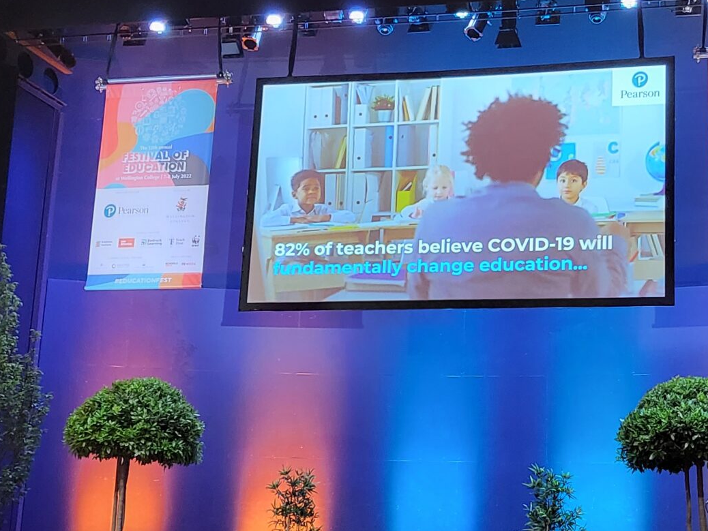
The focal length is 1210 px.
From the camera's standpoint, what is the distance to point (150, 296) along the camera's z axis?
13195 mm

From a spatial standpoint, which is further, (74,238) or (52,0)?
(74,238)

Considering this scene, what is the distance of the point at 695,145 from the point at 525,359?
9.02ft

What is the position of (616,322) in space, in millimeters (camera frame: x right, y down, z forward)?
(2626, 565, 11901)

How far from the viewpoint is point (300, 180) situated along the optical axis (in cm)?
1164

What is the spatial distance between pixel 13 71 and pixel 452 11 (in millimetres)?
4810

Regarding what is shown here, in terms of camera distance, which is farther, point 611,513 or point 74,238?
point 74,238

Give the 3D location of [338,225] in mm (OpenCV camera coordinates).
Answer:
(-134, -381, 11464)

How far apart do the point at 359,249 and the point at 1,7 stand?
403 centimetres

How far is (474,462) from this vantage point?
12.0 meters

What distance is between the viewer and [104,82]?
12525 mm

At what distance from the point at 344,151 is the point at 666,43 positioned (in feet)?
11.8

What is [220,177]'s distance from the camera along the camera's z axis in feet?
43.2

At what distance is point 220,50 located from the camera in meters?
12.5

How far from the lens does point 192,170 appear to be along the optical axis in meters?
12.5

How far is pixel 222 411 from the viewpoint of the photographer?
12.7m

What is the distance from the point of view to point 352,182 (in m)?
11.5

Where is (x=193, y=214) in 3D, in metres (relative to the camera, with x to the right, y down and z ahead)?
(-1.62, -0.52, 12.44)

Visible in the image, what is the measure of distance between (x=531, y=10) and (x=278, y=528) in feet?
19.1

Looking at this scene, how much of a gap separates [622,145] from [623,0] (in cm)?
131
